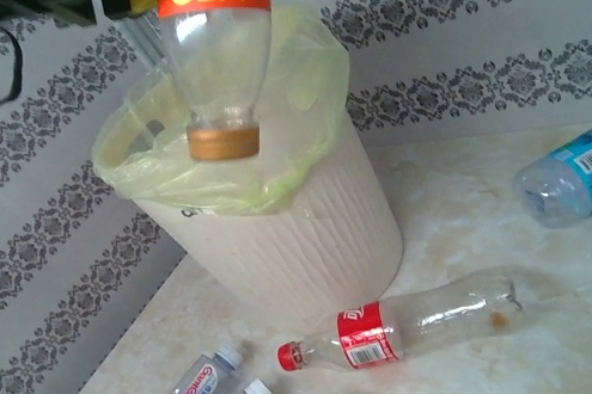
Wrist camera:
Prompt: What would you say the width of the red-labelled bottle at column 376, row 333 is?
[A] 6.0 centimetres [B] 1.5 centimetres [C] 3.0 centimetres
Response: A

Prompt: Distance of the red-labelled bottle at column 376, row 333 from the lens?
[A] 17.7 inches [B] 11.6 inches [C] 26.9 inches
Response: A

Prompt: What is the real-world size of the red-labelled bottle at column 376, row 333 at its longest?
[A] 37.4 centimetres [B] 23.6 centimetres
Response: B

